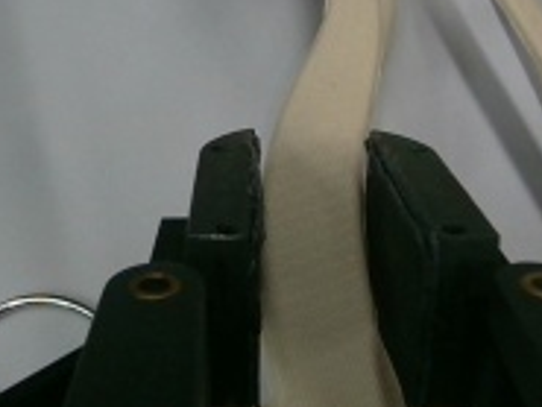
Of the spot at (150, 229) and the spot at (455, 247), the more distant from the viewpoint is the spot at (150, 229).
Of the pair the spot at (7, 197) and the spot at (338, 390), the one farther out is the spot at (7, 197).
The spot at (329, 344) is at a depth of 8.8 cm.
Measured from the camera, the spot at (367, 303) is 9.0 cm away.
